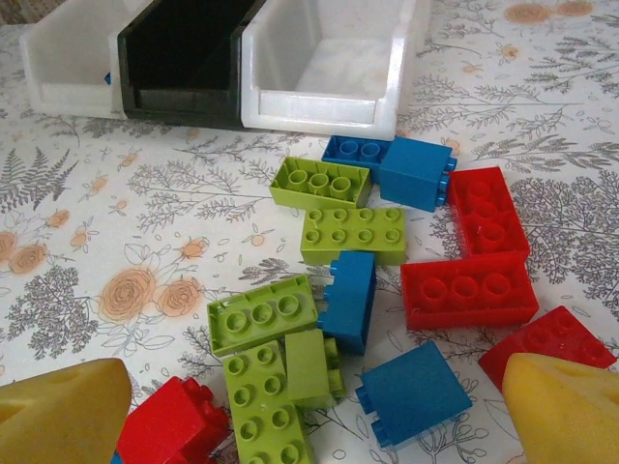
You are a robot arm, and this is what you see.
1. how far is the white rectangular open-top plastic bin @ <327, 63> off the gripper centerline, left or right? Answer in a sentence.
My estimate is 1.6 centimetres right.
2. how about the white rectangular open-top plastic bin @ <327, 63>, up or down from the gripper axis in the gripper cam? Tell me briefly.
Up in the wrist-cam view.
3. Compute the distance along the gripper's forward axis from the finger tips to the white rectangular open-top plastic bin @ <327, 63>. Tell me briefly.
About 33.8 centimetres along the axis.
